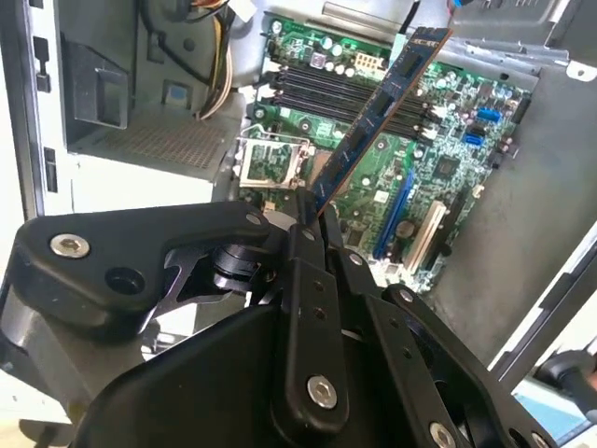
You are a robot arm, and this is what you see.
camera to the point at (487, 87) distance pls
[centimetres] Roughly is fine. 33 centimeters
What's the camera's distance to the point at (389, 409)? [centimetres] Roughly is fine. 7 centimeters
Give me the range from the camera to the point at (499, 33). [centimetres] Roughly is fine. 24 centimeters
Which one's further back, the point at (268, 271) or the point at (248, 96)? the point at (248, 96)
